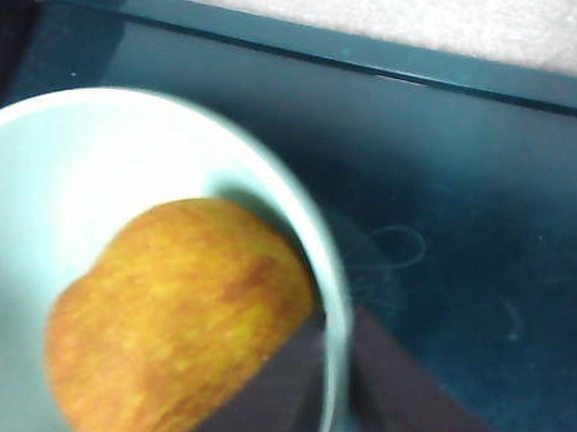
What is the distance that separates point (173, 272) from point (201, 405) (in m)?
0.030

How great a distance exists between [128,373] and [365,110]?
0.332 feet

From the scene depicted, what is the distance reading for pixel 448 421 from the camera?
7.7 cm

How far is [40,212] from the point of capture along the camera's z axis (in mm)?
169

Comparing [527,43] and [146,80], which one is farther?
[146,80]

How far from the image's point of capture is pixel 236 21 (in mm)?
191

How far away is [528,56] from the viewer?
0.168m

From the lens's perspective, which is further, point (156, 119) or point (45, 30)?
point (45, 30)

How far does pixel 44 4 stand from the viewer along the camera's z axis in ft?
0.706

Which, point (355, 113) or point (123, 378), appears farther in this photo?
point (355, 113)

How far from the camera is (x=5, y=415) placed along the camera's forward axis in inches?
6.45

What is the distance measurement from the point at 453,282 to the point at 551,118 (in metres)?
0.057

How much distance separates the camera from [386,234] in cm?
16.9

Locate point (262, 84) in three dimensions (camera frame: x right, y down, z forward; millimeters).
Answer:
(-9, -44, 188)

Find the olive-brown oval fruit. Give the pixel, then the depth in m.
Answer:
[178, 324], 0.131 m

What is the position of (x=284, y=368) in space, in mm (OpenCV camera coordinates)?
(-1, 25, 95)

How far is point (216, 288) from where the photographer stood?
13.2cm
